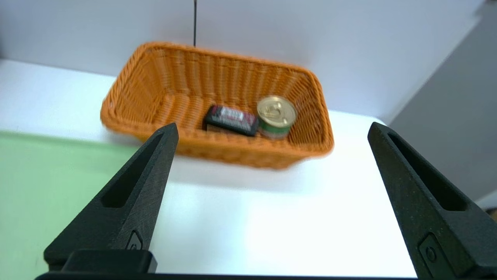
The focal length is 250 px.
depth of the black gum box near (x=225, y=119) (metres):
0.364
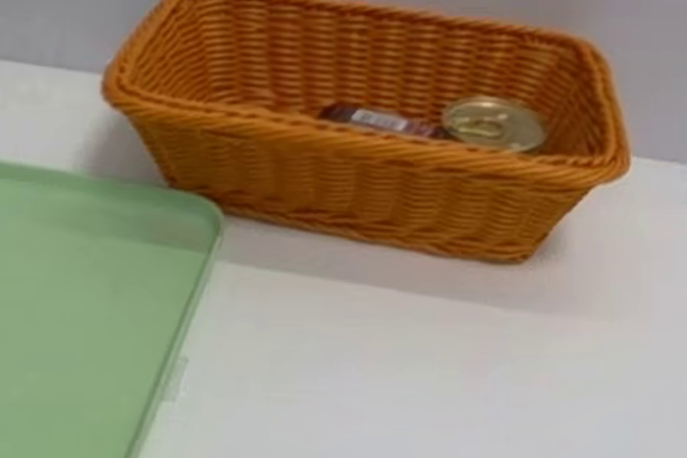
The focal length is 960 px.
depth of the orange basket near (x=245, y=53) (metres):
0.679
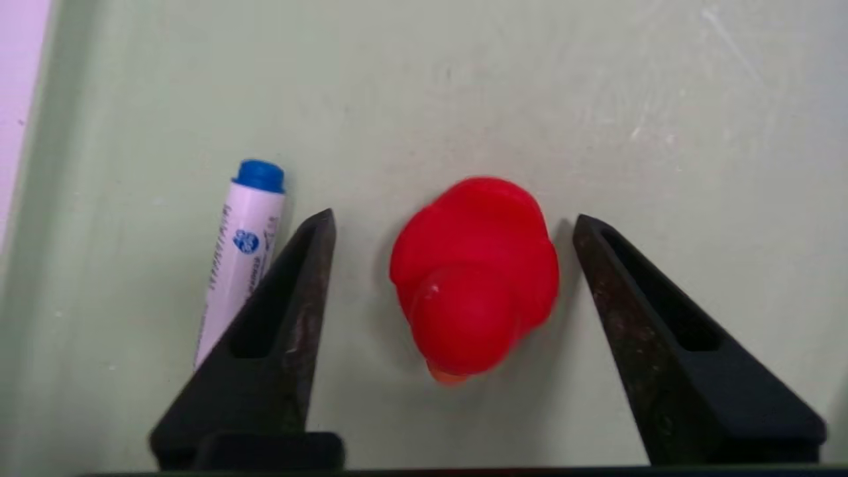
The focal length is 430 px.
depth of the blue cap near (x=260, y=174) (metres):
0.123
